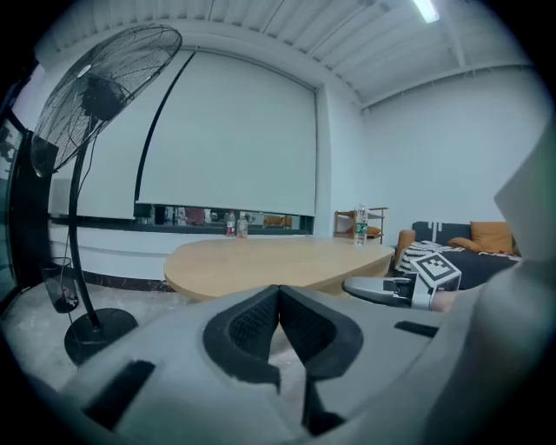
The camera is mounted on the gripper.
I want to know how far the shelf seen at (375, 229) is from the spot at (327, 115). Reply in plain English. Measured in 3D, the distance from the shelf seen at (375, 229) to the spot at (327, 115) is 5.1ft.
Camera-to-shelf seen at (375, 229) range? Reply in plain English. In camera coordinates, the shelf seen at (375, 229) has a depth of 4.4ft.
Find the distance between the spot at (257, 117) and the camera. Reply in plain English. The z-distance from the camera to the spot at (257, 117) is 3.7ft.
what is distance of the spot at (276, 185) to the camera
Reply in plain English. Judging by eye, the spot at (276, 185) is 4.2ft from the camera.
